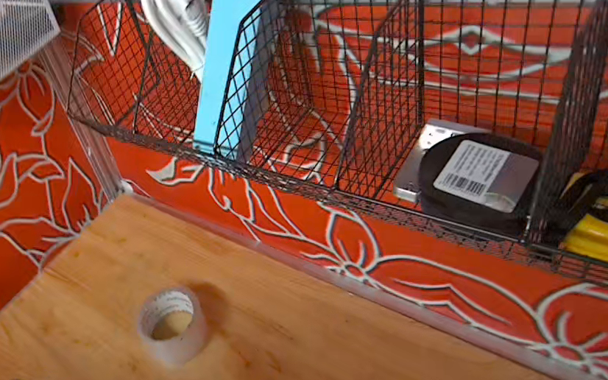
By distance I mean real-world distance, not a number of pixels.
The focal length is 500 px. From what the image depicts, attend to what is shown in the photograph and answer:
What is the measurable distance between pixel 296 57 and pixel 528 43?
0.201 meters

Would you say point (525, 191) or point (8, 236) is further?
point (8, 236)

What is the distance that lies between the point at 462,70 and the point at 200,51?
222 mm

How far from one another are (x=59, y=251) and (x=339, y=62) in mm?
657

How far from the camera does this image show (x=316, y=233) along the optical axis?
0.723 metres

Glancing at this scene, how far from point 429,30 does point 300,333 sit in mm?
365

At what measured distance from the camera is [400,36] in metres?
0.464

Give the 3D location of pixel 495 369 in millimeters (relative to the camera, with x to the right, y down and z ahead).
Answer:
(192, 182, 609)

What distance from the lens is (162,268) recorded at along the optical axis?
0.769 meters

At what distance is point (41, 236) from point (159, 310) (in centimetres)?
34.0

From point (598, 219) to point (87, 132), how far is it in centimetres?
76.6

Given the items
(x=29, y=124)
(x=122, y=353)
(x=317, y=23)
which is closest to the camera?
(x=317, y=23)

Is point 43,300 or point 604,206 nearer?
point 604,206

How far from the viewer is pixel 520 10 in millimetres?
428

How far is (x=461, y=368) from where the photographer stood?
0.612 m

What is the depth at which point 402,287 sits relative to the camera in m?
0.695

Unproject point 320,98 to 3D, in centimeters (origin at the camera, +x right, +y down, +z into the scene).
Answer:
(1.0, -9.1, 57.3)

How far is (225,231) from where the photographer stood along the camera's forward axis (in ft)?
2.704

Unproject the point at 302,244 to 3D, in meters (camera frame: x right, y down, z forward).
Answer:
(-0.008, 0.074, 0.748)

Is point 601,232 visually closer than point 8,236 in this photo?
Yes

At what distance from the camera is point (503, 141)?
418 mm

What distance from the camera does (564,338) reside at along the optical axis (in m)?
0.609

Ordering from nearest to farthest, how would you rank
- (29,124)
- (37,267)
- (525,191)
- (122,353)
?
(525,191), (122,353), (29,124), (37,267)
